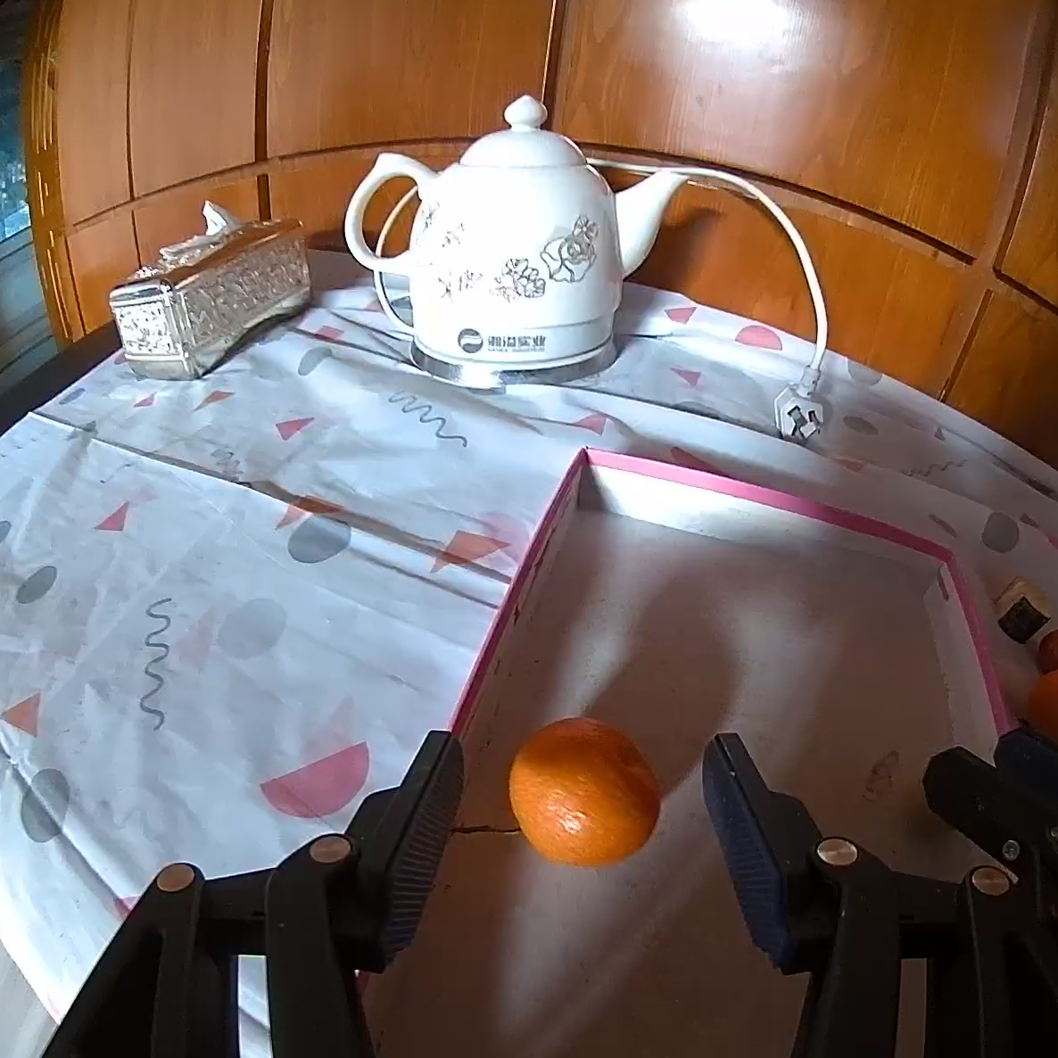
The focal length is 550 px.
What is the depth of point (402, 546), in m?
0.229
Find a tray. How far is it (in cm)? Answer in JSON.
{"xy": [773, 497], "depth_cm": 23.6}
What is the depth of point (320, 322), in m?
0.405
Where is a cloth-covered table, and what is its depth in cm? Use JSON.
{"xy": [185, 546], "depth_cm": 21.7}
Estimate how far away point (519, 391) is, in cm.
33.2
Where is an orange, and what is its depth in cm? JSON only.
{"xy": [583, 793], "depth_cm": 12.0}
